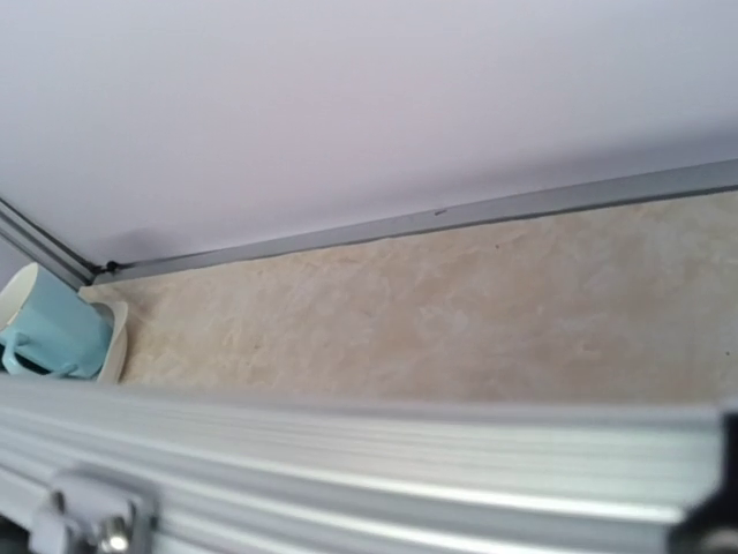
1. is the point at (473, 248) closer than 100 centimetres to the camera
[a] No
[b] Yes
b
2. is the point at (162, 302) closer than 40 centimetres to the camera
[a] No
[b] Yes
a
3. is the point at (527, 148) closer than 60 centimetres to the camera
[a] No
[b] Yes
b
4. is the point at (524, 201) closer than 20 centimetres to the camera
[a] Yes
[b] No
b
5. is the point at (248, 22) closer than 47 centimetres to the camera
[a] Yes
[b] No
a
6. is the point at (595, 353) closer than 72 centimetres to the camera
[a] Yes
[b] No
a
